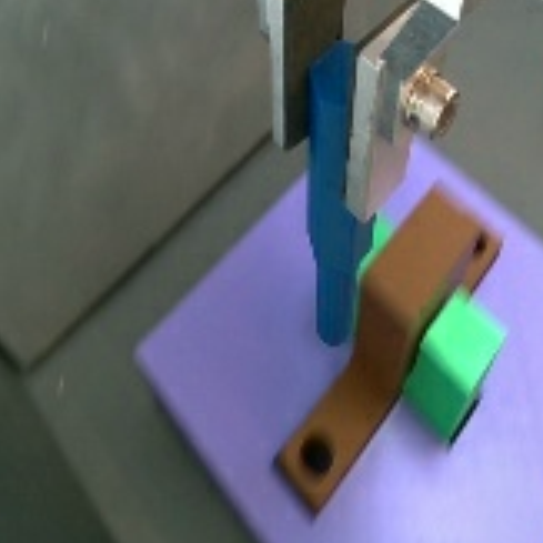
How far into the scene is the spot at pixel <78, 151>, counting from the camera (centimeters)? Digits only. 39.0
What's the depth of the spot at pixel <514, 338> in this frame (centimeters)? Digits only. 31.5
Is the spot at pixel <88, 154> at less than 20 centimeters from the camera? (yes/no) No.
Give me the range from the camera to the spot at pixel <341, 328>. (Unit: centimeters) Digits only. 21.1
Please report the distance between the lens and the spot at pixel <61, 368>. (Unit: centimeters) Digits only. 38.8
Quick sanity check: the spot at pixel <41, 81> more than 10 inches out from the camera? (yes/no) Yes.
